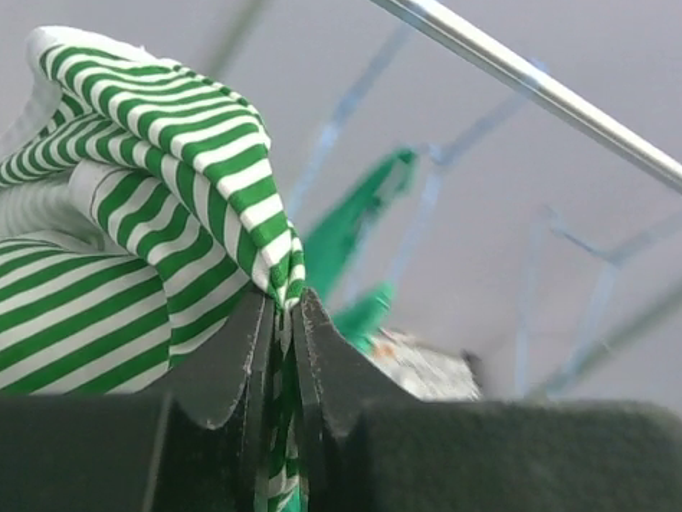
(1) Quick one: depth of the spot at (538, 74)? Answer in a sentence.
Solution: Along the camera's viewing axis, the spot at (538, 74) is 407 mm out.
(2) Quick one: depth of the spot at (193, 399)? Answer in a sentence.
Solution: Along the camera's viewing axis, the spot at (193, 399) is 75 mm out.
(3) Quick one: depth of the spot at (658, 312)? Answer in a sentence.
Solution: Along the camera's viewing axis, the spot at (658, 312) is 939 mm out.
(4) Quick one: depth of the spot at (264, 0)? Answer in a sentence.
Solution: Along the camera's viewing axis, the spot at (264, 0) is 313 mm out.
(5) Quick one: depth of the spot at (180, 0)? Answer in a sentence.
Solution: Along the camera's viewing axis, the spot at (180, 0) is 583 mm out.
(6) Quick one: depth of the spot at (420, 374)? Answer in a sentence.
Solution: Along the camera's viewing axis, the spot at (420, 374) is 1052 mm out.
